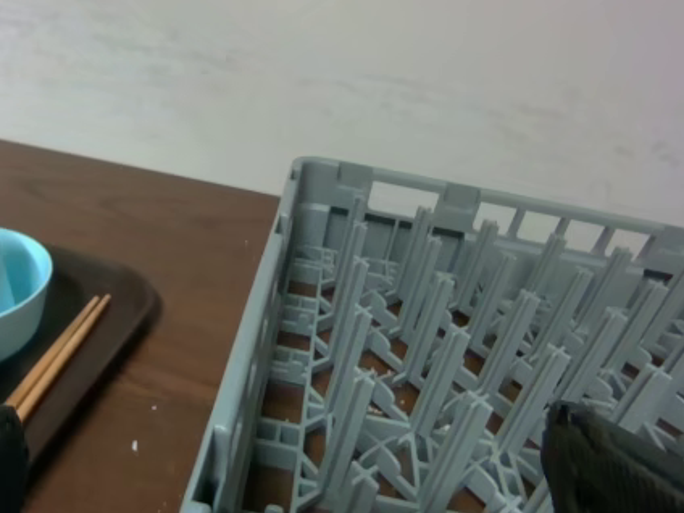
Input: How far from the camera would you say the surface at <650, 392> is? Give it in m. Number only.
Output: 0.306
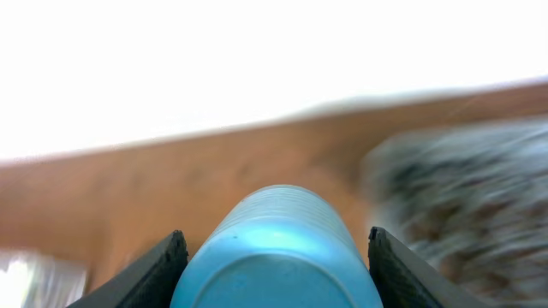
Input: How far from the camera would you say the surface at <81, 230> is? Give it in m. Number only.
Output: 0.489
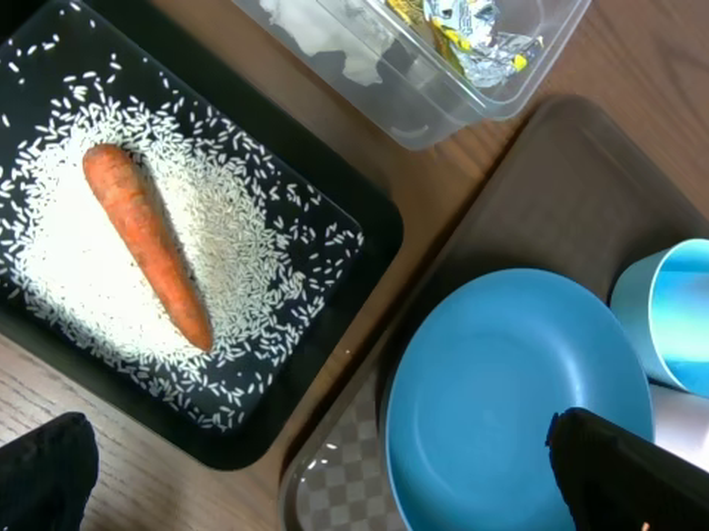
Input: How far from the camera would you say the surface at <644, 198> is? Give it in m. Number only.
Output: 0.431
